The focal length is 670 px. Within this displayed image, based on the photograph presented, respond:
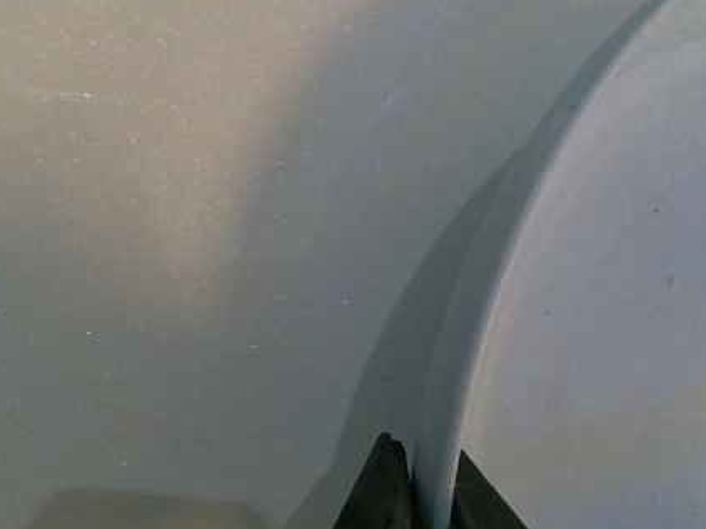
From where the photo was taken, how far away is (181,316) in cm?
10.3

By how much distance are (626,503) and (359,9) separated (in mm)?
104

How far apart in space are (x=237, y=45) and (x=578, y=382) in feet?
0.267

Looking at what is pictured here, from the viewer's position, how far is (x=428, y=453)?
8.8 centimetres

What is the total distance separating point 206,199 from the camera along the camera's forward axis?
0.104 meters

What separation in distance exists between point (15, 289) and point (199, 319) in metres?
0.026

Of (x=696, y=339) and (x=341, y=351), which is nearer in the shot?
(x=341, y=351)

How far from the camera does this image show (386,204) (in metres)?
0.115

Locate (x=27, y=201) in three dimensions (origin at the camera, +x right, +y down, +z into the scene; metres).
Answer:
(-0.046, -0.009, 0.095)

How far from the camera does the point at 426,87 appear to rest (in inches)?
4.63

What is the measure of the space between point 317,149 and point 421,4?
32 millimetres

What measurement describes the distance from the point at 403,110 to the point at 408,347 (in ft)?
0.133

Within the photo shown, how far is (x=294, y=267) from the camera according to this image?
0.110 metres

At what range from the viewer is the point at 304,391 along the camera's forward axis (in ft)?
0.363

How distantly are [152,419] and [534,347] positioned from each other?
6.4cm

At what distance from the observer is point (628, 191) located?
0.121 meters

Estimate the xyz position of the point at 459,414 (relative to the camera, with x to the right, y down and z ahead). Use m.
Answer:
(0.016, 0.023, 0.099)

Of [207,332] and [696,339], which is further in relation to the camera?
[696,339]

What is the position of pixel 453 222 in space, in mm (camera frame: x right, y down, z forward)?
(17, -7, 117)

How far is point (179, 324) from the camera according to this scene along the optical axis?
103mm
